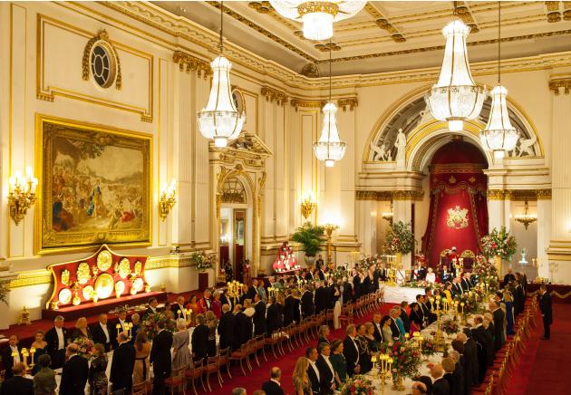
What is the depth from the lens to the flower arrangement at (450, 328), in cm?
1040.6
